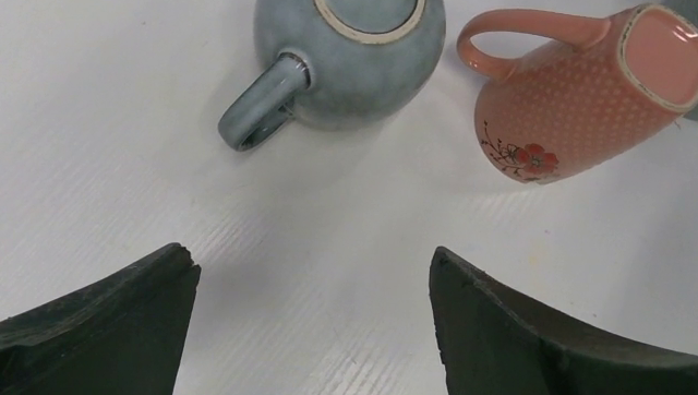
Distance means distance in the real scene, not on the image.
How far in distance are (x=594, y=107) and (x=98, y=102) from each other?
25.7cm

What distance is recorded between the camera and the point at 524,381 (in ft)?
0.25

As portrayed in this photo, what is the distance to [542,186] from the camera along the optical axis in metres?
0.32

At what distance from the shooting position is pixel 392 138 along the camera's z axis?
11.54 inches

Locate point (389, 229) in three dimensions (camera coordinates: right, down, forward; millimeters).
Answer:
(24, 19, 283)

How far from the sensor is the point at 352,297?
10.68 inches

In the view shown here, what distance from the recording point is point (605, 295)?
1.030 ft

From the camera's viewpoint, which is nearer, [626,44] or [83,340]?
[83,340]

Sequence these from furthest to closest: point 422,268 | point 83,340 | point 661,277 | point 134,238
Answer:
point 661,277 > point 422,268 > point 134,238 > point 83,340

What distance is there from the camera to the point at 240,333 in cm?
25.3

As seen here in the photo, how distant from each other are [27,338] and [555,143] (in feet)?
0.83

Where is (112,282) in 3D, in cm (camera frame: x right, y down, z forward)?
(-5.4, 1.9, 10.6)

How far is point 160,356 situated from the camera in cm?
11.7

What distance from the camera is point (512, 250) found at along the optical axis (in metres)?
0.30

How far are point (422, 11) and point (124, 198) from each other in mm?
178

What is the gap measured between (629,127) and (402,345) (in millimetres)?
163

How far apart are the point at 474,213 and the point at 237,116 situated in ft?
0.53

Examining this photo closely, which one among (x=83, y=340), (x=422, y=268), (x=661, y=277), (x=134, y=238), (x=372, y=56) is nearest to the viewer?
(x=83, y=340)

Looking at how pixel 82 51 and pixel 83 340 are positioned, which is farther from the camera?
pixel 82 51

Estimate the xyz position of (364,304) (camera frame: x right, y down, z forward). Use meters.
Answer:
(0.009, 0.062, 0.272)

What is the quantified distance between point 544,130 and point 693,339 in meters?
0.19

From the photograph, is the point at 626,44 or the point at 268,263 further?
the point at 268,263

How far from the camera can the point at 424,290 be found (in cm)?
28.3
